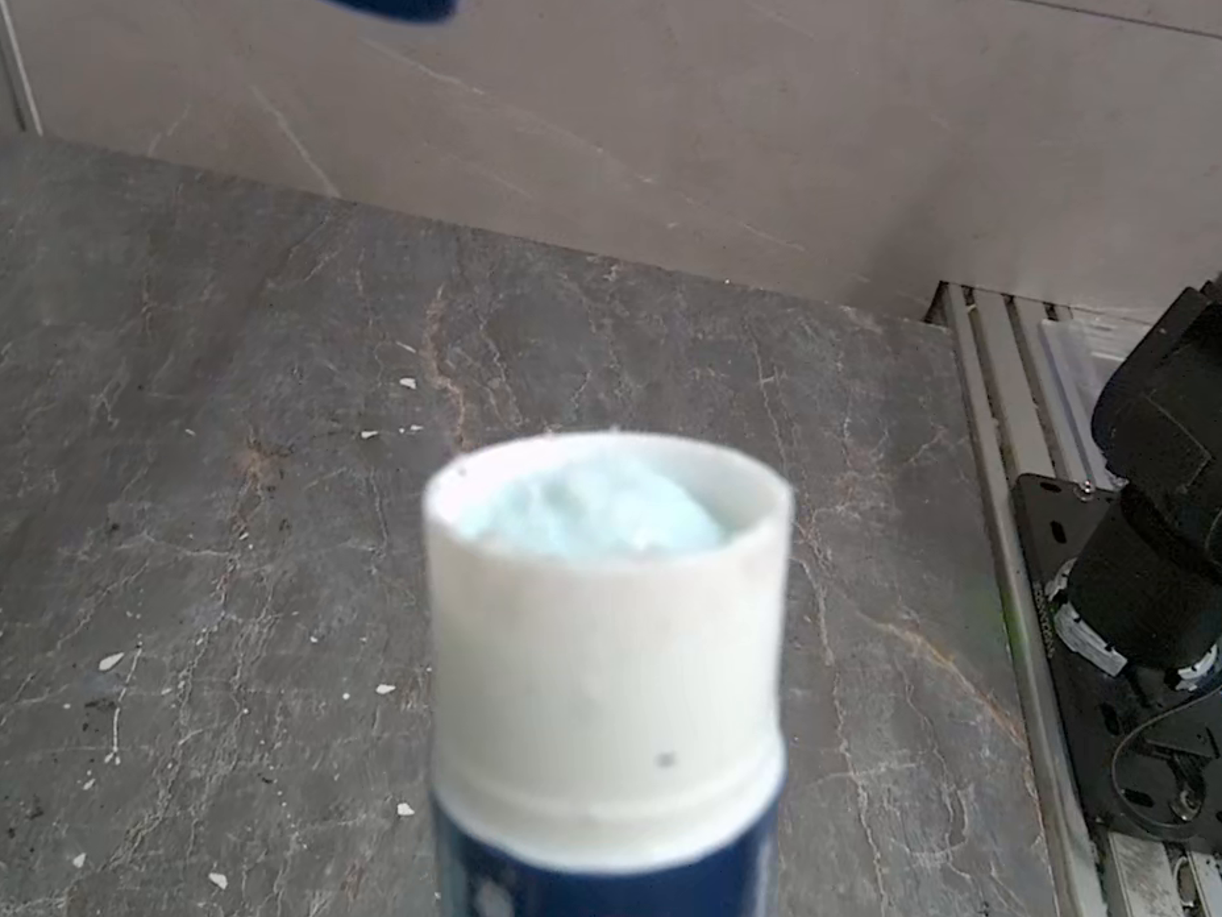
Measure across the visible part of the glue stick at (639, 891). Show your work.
Physical span ≈ 2.2 cm
Opposite edges: (443, 891), (769, 891)
Span in pixels = 769 − 443 = 326 px
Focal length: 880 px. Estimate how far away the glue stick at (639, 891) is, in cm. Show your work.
Depth = focal length × physical span / span in pixels = 880 × 2.2 / 326 = 5.9 cm
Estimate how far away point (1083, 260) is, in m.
0.621
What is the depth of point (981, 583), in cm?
43.1
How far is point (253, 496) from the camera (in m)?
0.414
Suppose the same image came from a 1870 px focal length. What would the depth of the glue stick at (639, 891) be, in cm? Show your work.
Depth = focal length × physical span / span in pixels = 1870 × 2.2 / 326 = 12.6 cm
